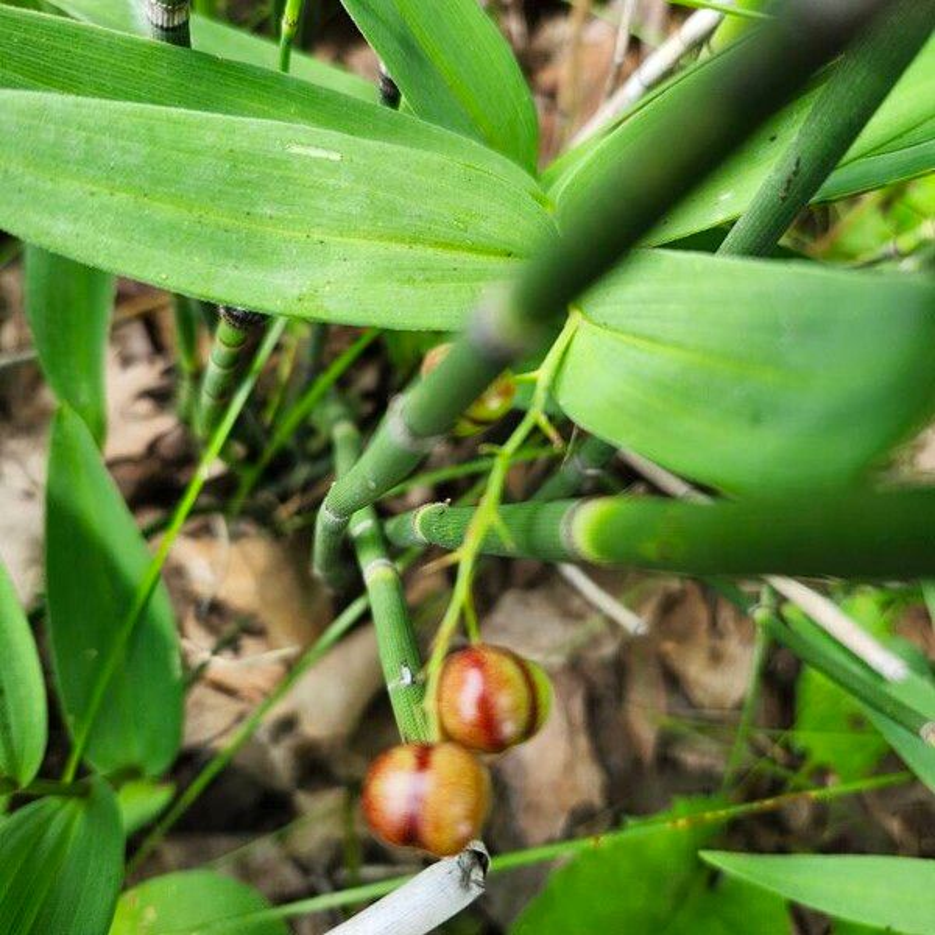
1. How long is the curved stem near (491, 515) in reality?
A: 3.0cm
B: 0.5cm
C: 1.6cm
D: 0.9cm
A: 3.0cm
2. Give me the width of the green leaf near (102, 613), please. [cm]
1.3cm
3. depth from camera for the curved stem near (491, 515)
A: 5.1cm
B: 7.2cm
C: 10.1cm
C: 10.1cm
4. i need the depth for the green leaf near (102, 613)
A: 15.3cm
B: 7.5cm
A: 15.3cm
